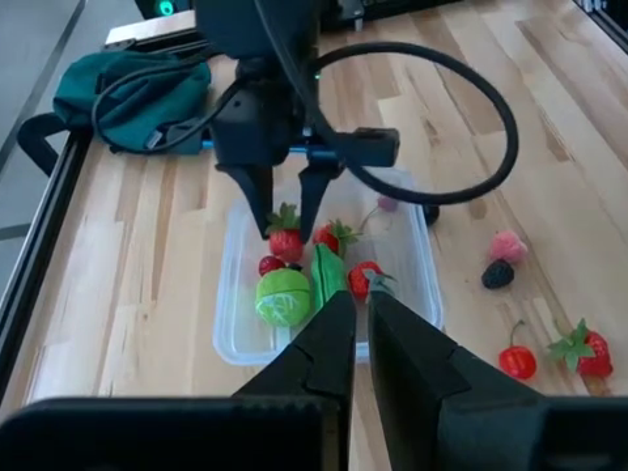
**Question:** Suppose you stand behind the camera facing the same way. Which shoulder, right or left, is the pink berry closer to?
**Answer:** Right.

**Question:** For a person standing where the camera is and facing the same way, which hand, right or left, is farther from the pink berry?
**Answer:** Left.

